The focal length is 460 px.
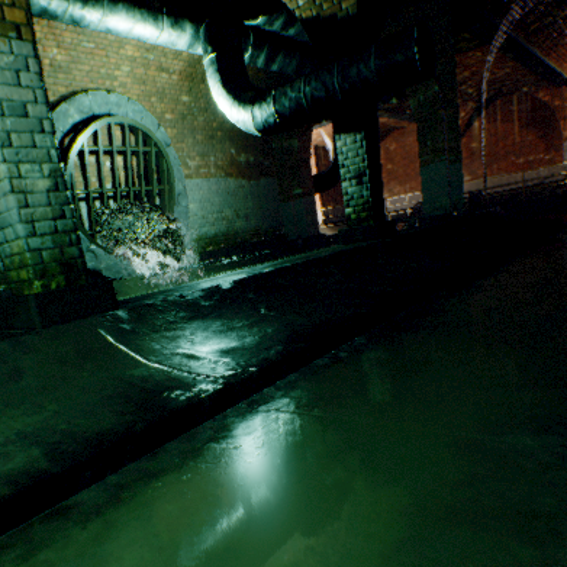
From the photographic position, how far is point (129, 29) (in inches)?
272

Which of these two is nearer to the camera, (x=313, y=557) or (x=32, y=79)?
(x=313, y=557)

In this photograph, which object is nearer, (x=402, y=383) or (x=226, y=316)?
(x=402, y=383)

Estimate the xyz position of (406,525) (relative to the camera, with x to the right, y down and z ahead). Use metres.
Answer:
(0.33, 0.65, 1.20)

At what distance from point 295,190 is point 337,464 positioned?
40.1 ft

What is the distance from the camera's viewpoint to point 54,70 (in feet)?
26.1

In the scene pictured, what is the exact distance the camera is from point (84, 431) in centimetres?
186

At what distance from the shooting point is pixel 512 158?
949 inches

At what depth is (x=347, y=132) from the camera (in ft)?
22.8

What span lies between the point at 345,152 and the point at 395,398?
5432mm

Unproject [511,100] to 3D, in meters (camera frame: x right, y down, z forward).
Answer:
(10.13, -8.01, 23.83)

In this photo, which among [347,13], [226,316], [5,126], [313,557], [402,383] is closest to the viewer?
[313,557]

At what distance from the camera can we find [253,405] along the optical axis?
7.50ft

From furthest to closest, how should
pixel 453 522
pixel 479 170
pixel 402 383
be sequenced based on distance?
pixel 479 170 → pixel 402 383 → pixel 453 522

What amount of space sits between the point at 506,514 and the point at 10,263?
3.22m

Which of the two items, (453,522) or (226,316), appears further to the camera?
(226,316)

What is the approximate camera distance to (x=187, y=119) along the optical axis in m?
10.7

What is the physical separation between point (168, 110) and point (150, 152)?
1.30 metres

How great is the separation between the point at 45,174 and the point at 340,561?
303 cm

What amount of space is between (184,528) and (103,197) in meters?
8.29

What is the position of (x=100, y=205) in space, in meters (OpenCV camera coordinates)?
(-3.48, -1.44, 8.75)

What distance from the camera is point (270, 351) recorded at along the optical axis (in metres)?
2.80

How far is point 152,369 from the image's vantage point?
8.57 ft
